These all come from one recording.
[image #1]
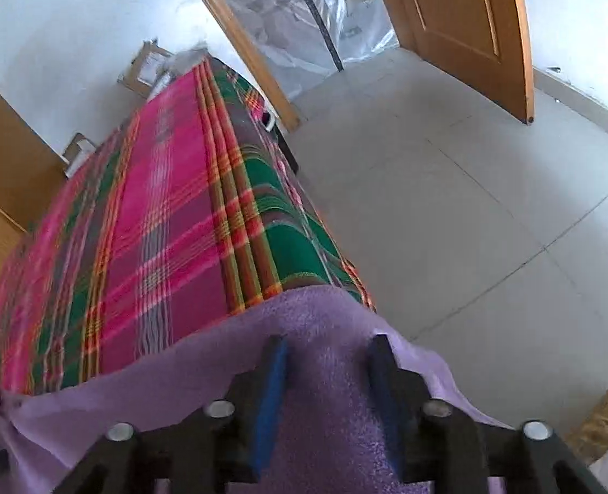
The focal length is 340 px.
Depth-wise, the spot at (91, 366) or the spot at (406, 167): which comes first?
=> the spot at (91, 366)
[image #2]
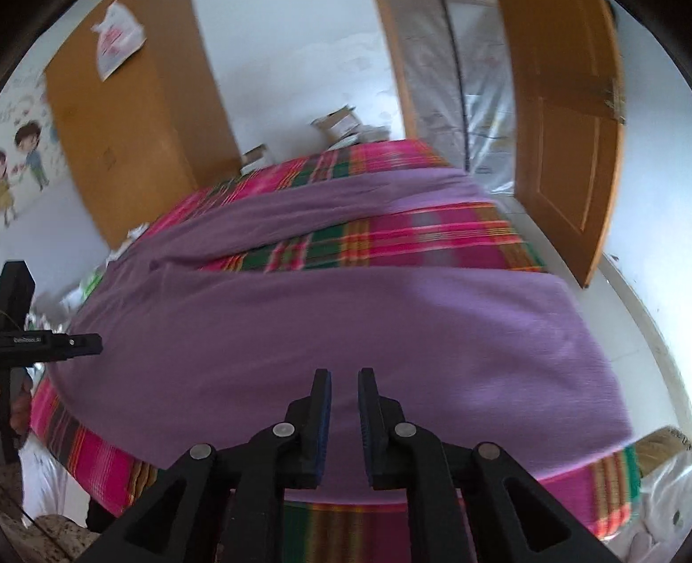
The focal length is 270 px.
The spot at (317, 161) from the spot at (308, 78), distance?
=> 1057 mm
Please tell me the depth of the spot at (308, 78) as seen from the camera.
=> 1170 mm
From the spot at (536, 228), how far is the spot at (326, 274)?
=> 1740 mm
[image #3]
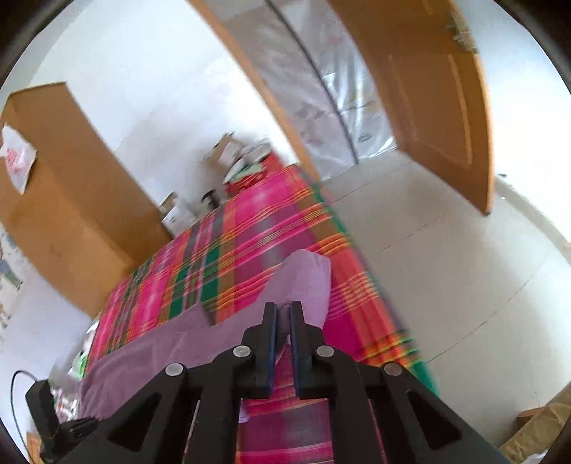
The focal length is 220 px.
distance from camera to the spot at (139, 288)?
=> 460 mm
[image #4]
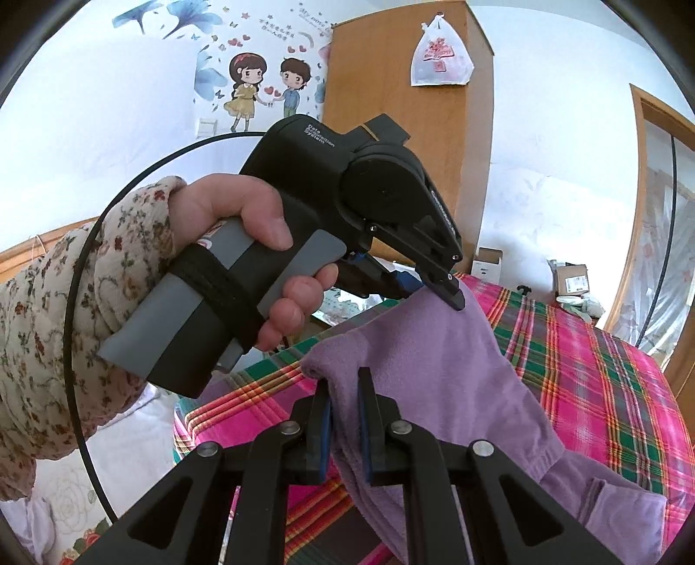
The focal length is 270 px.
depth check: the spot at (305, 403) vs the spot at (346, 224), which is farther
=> the spot at (346, 224)
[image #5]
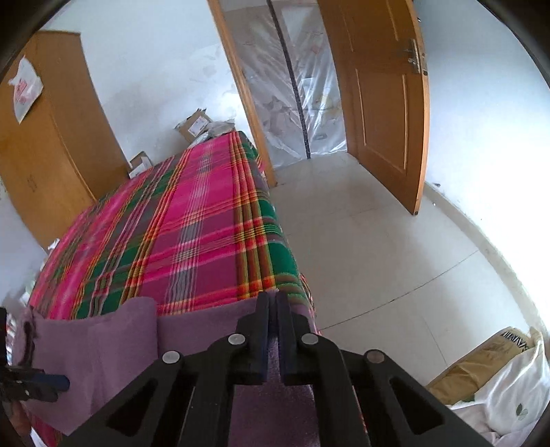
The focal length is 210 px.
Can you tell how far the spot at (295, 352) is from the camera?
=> 67 mm
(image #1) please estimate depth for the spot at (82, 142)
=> 1231 mm
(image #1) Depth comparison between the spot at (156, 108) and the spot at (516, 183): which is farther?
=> the spot at (516, 183)
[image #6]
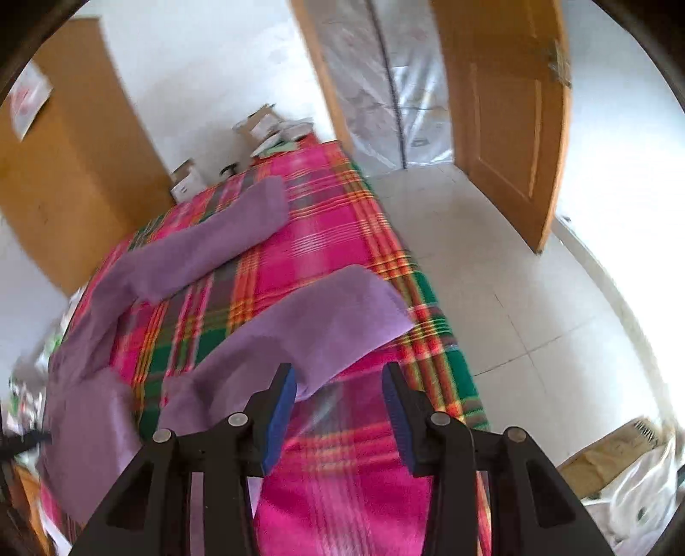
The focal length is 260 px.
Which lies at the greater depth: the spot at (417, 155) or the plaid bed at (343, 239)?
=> the spot at (417, 155)
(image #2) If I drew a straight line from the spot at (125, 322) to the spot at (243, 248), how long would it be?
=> 168 mm
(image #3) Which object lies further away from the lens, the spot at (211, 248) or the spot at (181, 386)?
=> the spot at (211, 248)
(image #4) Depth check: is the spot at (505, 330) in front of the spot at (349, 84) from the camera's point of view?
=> yes
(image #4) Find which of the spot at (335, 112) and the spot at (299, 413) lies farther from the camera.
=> the spot at (335, 112)
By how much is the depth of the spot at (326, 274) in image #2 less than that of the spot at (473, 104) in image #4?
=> 595 mm
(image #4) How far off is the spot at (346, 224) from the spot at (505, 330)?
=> 441 mm
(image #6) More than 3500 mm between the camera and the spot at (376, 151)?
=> no
